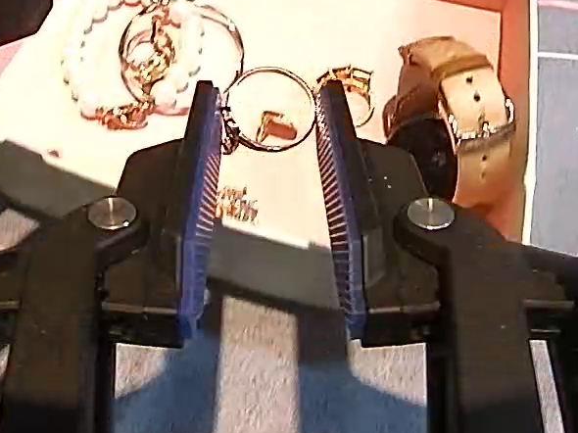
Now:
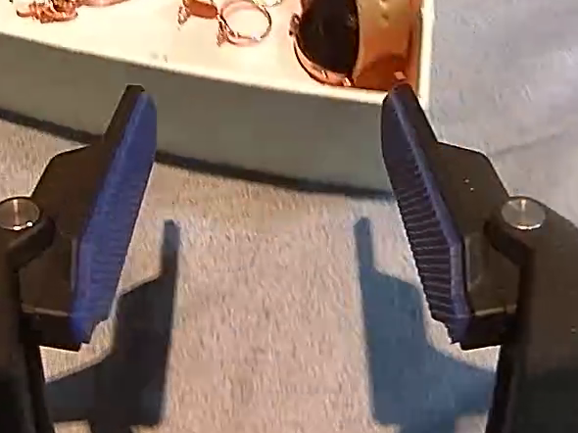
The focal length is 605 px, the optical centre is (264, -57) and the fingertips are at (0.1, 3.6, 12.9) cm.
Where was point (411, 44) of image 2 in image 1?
[506, 198]
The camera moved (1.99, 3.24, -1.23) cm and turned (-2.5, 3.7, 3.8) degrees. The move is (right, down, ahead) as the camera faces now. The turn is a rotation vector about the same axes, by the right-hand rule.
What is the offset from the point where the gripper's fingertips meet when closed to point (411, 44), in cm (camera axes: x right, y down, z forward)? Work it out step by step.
Same point in image 1: (506, 198)
Lens distortion: too large to triangulate
Depth ~ 16.8 cm
Right of the camera ~ 4.2 cm
Down from the camera ~ 2.9 cm
Offset = (right, down, depth) - fingertips = (4.2, 2.9, 16.8) - (0.1, 3.6, 12.9) = (4.1, -0.7, 3.9) cm
Would the fingertips close on that exact spot? no
